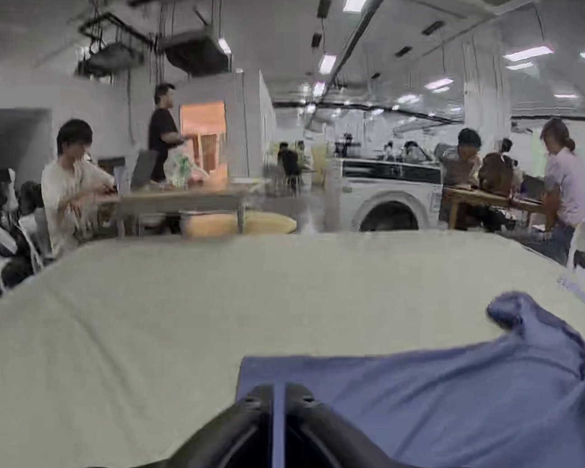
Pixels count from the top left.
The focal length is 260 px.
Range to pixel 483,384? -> It's roughly 25.1 cm from the lens.
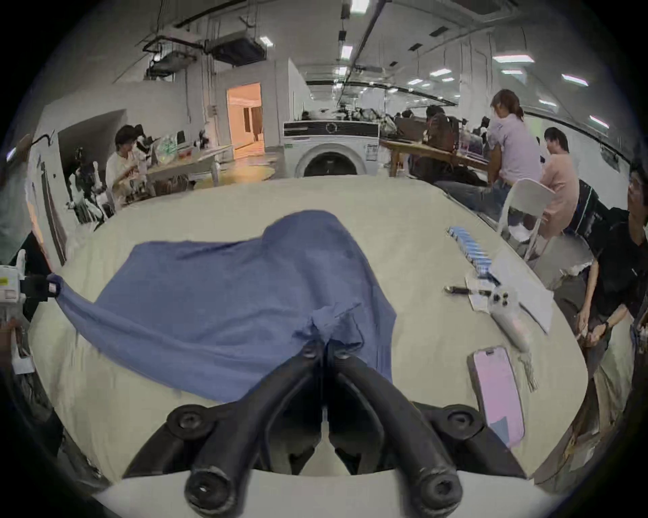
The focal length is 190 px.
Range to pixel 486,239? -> It's roughly 44.5 cm from the lens.
